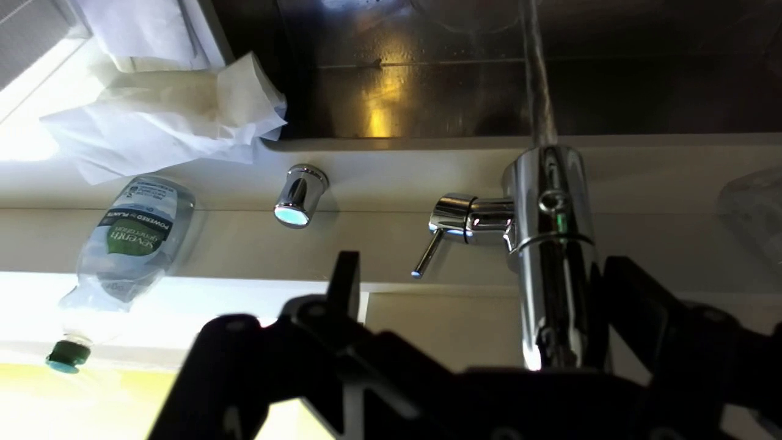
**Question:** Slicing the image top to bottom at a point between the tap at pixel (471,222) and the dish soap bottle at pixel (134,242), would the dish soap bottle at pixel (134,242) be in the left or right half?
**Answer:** Left

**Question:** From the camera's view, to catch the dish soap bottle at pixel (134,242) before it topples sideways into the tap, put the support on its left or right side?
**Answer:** Right

